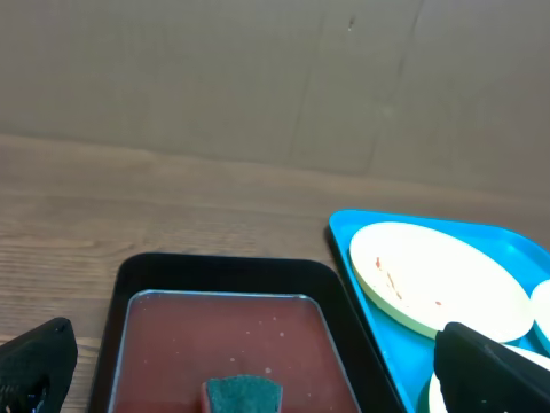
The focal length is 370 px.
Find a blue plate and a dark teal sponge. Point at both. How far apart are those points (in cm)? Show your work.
Blue plate: pixel (519, 254), depth ≈ 49.9 cm
Dark teal sponge: pixel (241, 394), depth ≈ 23.0 cm
Offset across the image ≈ 36.9 cm
Depth offset = 49.9 - 23.0 = 26.9 cm
Total distance = √(offset across the image² + depth offset²) = √(36.9² + 26.9²) = 45.7 cm
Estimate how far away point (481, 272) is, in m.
0.428
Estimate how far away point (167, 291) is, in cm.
33.1
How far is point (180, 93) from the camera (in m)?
0.552
